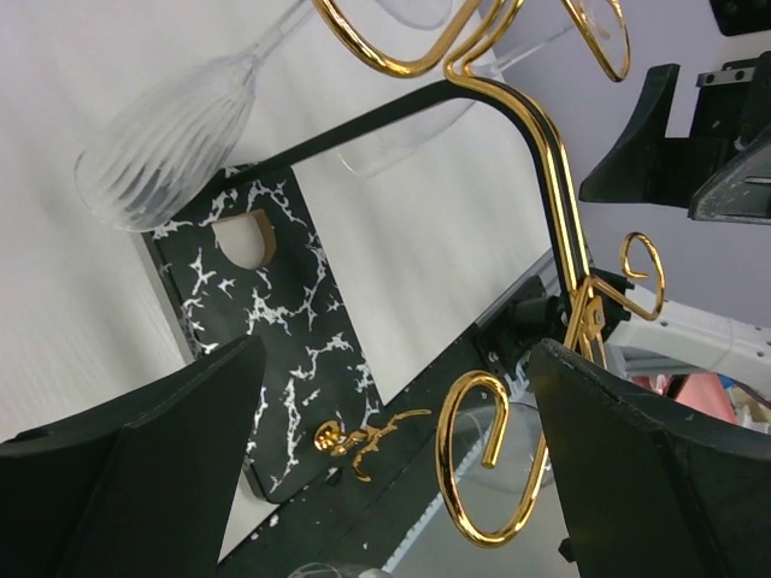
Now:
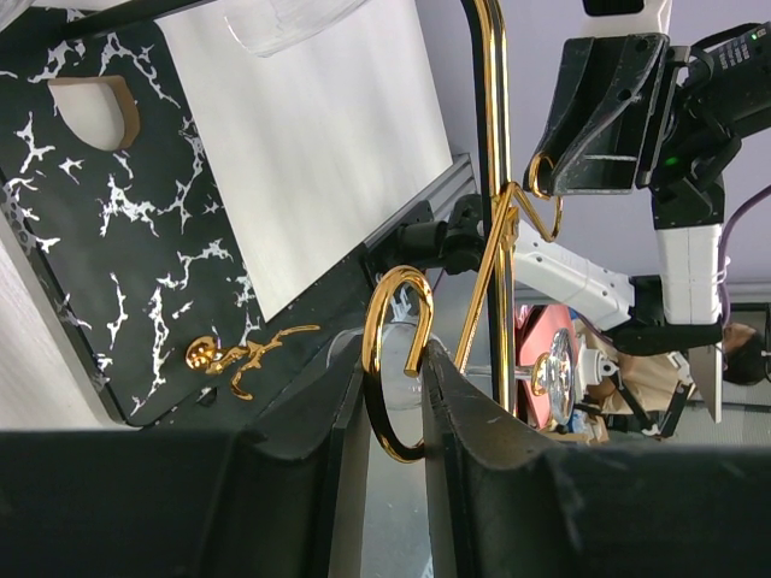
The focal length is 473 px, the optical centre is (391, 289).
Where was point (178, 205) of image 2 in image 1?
[306, 306]
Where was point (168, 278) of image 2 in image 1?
[299, 370]
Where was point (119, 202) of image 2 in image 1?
[261, 309]
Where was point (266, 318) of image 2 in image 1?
[385, 401]
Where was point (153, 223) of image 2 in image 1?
[287, 324]
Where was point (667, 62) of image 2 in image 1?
moved
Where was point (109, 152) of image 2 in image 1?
[253, 270]
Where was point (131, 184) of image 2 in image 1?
[270, 294]
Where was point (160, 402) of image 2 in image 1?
[294, 481]
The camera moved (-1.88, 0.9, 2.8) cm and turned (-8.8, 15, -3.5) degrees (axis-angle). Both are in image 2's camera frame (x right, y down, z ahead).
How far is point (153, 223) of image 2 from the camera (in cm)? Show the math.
Match in image 1: (287, 324)
Lens distortion: small
Corrected for the turn = (287, 324) rotated by (8.8, -15, 3.5) degrees = (145, 240)
Shift in y = 240 - 223 = 17 px
Pixels from centre = 240 - 289 = -49 px
Depth = (focal length · move down - pixels from centre · move ahead) / shift = (473 · 0.9 - (-49) · 2.8) / 17 = (425.7 - (-137.2)) / 17 = 562.9 / 17 = 33.1 cm
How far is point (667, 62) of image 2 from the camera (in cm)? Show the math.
Match in image 1: it moved, so can't triangulate
Estimated depth ≈ 30.3 cm
